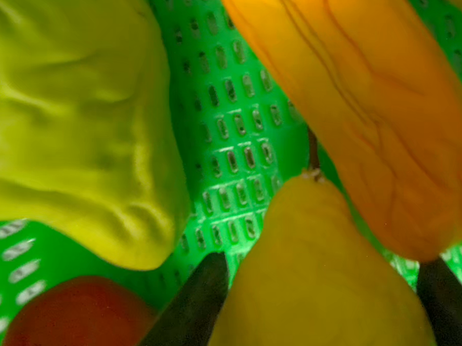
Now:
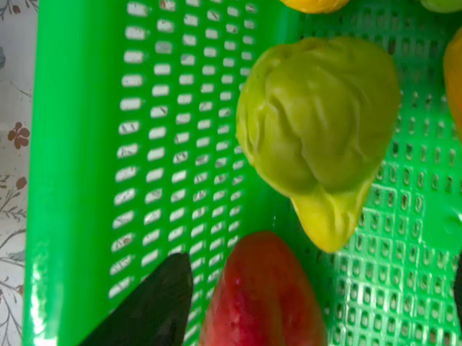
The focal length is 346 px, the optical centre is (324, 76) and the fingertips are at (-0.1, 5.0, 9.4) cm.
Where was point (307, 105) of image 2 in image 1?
out of view
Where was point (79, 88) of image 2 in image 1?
out of view
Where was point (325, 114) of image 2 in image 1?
out of view
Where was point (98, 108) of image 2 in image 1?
out of view
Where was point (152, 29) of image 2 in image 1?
out of view
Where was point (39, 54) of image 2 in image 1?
out of view
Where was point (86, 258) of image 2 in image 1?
out of view
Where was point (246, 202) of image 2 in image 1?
[40, 253]
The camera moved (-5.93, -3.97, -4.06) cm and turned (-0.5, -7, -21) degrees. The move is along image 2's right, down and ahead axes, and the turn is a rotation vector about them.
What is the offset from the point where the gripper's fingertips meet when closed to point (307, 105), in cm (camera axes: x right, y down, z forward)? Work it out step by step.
In image 1: out of view, so can't triangulate
Depth by eye ~ 11.2 cm
Right of the camera = (x - centre x) * depth / focal length = (307 - 324) * 11.2 / 346 = -0.6 cm
Down from the camera = (y - centre y) * depth / focal length = (105 - 76) * 11.2 / 346 = 0.9 cm
From the fingertips = (right, down, depth) - fingertips = (-0.6, 0.9, 11.2) - (-0.1, 5.0, 9.4) = (-0.5, -4.1, 1.8) cm
Would the fingertips close on that exact spot? no
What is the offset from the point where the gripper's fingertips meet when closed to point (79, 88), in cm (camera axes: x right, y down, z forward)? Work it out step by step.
In image 1: out of view, so can't triangulate
Depth by eye ~ 10.1 cm
Right of the camera = (x - centre x) * depth / focal length = (79 - 324) * 10.1 / 346 = -7.2 cm
Down from the camera = (y - centre y) * depth / focal length = (88 - 76) * 10.1 / 346 = 0.4 cm
From the fingertips = (right, down, depth) - fingertips = (-7.2, 0.4, 10.1) - (-0.1, 5.0, 9.4) = (-7.1, -4.6, 0.7) cm
Would the fingertips close on that exact spot? no
